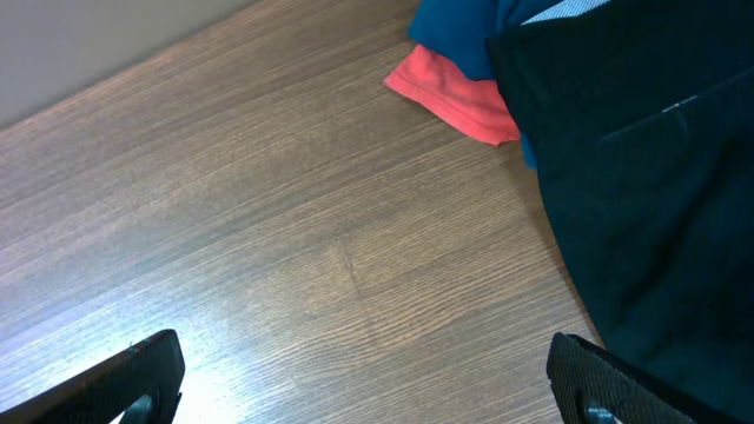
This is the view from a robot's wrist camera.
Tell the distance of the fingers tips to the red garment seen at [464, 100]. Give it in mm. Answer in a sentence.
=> The red garment seen at [464, 100] is located 301 mm from the end effector's fingertips.
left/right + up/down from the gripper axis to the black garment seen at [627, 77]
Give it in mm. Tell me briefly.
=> Move 190 mm right and 45 mm up.
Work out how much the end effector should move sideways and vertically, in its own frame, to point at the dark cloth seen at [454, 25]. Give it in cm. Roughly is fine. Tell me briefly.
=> Move 7 cm right and 8 cm up.
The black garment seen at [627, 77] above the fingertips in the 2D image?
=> Yes.
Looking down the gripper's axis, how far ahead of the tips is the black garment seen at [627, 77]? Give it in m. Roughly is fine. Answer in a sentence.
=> The along-axis distance from the fingertips to the black garment seen at [627, 77] works out to 0.23 m.
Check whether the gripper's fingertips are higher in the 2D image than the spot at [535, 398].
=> Yes.
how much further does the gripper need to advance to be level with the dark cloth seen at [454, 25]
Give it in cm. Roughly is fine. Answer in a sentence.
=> Counting only the direction the gripper points, the dark cloth seen at [454, 25] is ahead of the jaw tips by 31 cm.
